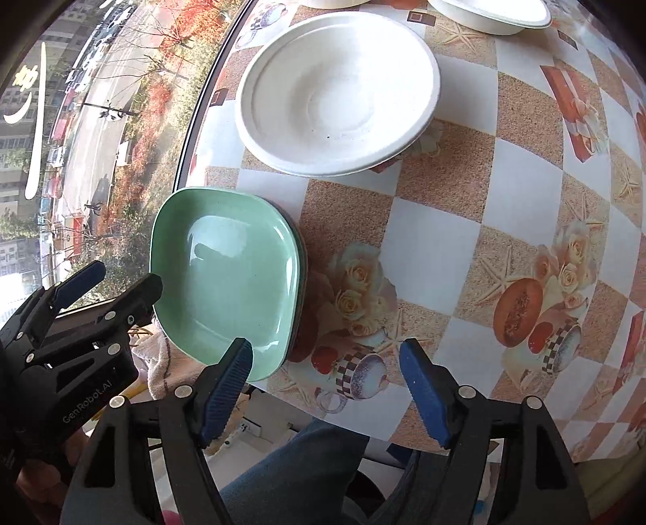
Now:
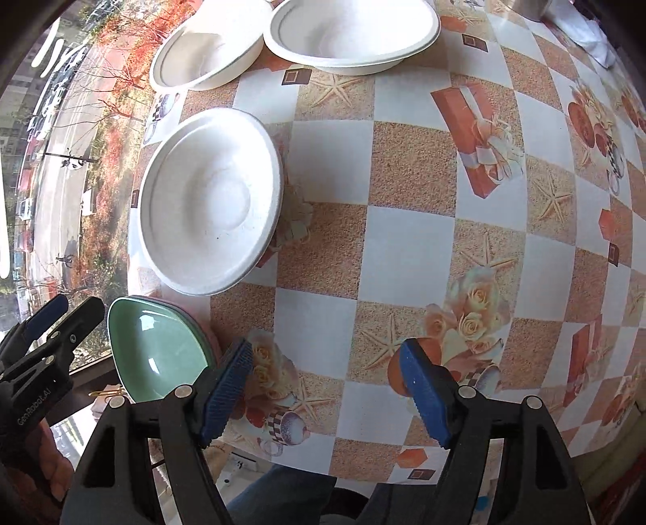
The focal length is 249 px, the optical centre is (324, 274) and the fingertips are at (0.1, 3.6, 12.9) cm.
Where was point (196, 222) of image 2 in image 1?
[303, 118]
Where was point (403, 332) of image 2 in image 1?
[517, 268]
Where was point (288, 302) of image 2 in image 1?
[406, 215]
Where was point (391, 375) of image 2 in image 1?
[496, 316]
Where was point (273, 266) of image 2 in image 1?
[394, 174]
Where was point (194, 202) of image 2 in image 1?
[304, 98]
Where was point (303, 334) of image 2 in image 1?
[416, 255]
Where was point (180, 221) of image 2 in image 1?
[286, 110]
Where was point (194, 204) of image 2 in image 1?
[304, 100]
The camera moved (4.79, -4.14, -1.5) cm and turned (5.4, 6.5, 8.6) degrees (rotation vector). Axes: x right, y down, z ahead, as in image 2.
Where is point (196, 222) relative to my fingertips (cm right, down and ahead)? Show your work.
In image 1: (303, 118)
Lens distortion: too large to triangulate
Depth by eye ≈ 14.5 cm
Right of the camera ≈ -8.3 cm
Down from the camera ≈ -3.4 cm
Offset = (right, down, depth) - fingertips = (-8.3, -3.4, 14.5) - (0.1, 3.6, 12.9) = (-8.4, -7.0, 1.6) cm
Would closing now pinch that exact spot? no
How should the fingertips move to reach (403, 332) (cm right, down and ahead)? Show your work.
In image 1: (517, 268)
Lens distortion: too large to triangulate
Depth by eye ≈ 13.6 cm
Right of the camera ≈ 4.6 cm
Down from the camera ≈ 3.3 cm
Offset = (right, down, depth) - fingertips = (4.6, 3.3, 13.6) - (0.1, 3.6, 12.9) = (4.5, -0.3, 0.7) cm
Would closing now pinch that exact spot? maybe
